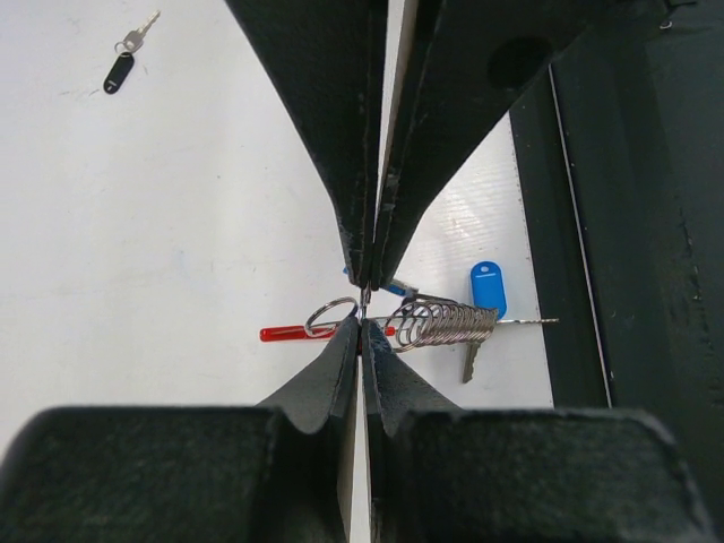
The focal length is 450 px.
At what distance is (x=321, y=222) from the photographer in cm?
37.2

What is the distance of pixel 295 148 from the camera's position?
391 mm

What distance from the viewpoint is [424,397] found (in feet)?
0.273

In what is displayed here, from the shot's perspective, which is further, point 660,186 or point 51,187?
point 51,187

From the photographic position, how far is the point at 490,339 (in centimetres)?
32.0

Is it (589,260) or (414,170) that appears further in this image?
(589,260)

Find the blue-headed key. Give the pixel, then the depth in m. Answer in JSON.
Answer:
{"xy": [488, 287], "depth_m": 0.316}

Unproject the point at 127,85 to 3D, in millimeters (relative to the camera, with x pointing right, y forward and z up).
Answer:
(-248, 460, 202)

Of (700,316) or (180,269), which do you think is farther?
(180,269)

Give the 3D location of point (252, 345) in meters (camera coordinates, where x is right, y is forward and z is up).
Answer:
(-0.093, 0.371, -0.056)

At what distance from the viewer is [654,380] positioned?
285 millimetres

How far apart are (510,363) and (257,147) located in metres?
0.283

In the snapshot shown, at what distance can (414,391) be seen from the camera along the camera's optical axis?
86mm

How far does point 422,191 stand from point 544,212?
268mm

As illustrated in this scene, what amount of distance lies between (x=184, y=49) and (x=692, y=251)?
0.479 m

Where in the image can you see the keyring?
[442,322]

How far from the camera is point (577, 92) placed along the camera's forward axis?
1.077ft

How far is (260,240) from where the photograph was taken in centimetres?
38.5

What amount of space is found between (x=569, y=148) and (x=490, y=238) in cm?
8.7
